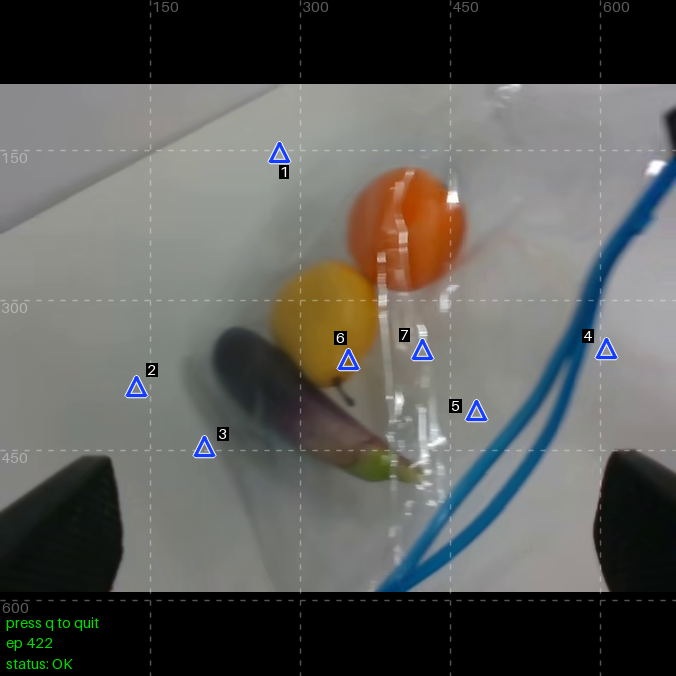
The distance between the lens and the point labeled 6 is 429 mm.
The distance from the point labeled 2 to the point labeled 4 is 322 mm.
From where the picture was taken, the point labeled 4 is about 428 mm away.
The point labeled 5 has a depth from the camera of 417 mm.
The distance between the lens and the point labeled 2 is 456 mm.
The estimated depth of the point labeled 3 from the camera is 426 mm.
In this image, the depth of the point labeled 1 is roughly 566 mm.
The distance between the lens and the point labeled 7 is 444 mm.
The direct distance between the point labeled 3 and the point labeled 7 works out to 161 mm.
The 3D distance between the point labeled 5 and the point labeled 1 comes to 293 mm.
